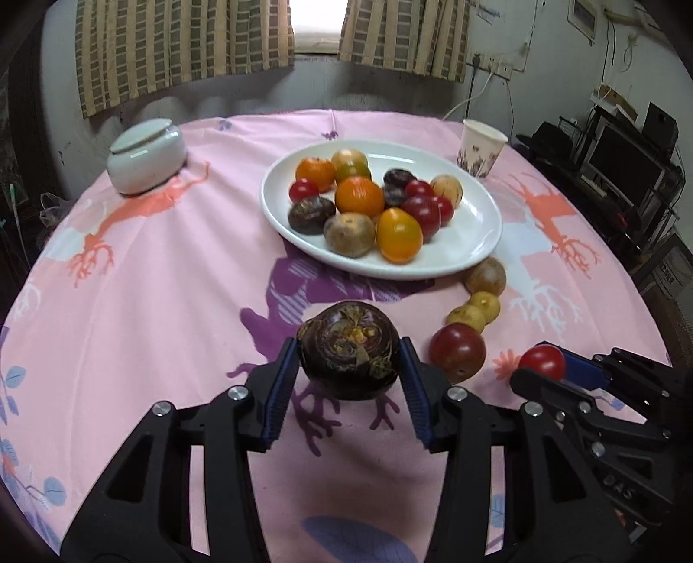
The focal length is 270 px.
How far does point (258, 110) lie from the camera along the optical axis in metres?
0.839

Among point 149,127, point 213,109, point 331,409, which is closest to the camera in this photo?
point 331,409

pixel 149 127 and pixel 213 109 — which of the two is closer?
pixel 149 127

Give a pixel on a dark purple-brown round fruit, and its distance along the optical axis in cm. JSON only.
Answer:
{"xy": [346, 364], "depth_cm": 9.9}

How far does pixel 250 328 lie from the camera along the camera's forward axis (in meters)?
0.179

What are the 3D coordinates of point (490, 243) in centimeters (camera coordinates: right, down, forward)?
(13.0, -2.8, 21.3)

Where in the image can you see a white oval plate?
(476,242)

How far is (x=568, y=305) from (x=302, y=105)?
1020 mm

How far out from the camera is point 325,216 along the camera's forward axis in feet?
0.746

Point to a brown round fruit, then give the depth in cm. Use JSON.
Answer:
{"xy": [486, 277], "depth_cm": 20.2}

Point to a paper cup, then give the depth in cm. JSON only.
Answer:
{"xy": [481, 147], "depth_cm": 30.8}

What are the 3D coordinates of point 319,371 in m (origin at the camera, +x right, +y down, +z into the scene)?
(-0.011, 0.039, 0.102)

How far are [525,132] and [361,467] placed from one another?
1.482m

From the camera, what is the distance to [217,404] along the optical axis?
0.225 ft

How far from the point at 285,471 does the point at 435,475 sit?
90 mm

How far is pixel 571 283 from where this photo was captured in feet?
0.744

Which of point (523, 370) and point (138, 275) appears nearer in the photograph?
point (523, 370)

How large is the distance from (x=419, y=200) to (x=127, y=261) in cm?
29.6

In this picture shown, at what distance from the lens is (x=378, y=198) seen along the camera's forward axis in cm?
22.8

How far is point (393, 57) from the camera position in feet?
2.081

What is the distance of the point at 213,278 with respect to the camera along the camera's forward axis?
0.669 feet

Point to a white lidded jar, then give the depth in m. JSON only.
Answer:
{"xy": [144, 156], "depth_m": 0.259}

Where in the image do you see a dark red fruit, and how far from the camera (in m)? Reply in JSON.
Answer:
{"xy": [456, 353], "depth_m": 0.145}
